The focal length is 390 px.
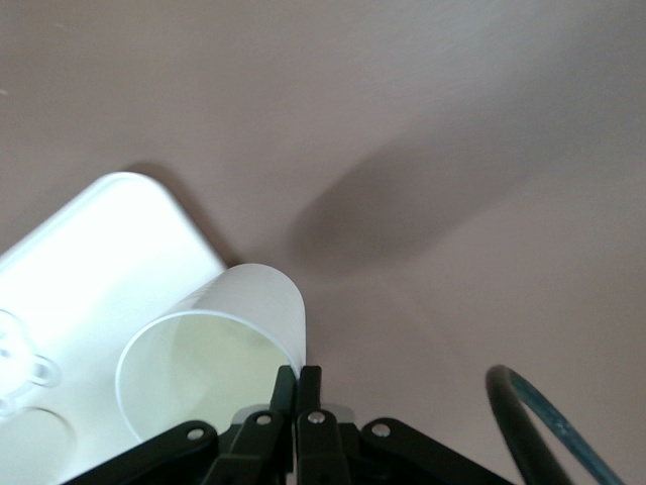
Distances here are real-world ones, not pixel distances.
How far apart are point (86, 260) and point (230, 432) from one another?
0.24 metres

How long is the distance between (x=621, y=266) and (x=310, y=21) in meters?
0.26

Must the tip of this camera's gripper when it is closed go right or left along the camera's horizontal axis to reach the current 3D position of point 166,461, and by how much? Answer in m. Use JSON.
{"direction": "left", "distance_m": 0.029}

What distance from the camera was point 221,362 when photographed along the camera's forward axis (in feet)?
0.72

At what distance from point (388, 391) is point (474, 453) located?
0.309ft

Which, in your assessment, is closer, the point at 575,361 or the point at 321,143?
the point at 321,143

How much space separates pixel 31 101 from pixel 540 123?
34.2cm

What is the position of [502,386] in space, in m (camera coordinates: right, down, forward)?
(0.051, 0.041, 0.113)

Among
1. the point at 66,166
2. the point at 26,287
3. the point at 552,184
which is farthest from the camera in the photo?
the point at 26,287

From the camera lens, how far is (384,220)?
273mm

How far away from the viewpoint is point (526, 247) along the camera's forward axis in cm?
26.9

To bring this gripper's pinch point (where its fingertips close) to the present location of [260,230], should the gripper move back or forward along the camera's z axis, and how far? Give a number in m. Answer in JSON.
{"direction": "forward", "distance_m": 0.119}

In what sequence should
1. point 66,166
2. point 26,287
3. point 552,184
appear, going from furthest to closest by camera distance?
point 26,287 > point 66,166 > point 552,184

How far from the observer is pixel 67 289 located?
0.31 metres

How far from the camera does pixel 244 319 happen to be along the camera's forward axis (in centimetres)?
15.2

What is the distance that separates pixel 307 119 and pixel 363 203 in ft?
0.22

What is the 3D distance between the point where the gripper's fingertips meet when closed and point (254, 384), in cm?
6.3

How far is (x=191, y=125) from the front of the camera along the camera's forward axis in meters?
0.27

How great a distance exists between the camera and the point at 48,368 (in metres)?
0.34

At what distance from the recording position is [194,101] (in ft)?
0.85

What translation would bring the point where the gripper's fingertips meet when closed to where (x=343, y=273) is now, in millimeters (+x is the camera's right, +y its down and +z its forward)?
(24, -38, 123)

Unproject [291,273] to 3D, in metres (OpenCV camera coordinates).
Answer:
(-0.025, 0.022, 0.290)

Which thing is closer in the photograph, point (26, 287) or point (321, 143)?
point (321, 143)

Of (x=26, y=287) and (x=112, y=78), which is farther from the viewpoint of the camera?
(x=26, y=287)

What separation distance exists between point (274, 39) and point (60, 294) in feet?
0.84

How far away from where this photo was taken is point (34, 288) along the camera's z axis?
12.27 inches

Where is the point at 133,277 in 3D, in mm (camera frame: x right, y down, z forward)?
(-147, 26, 299)
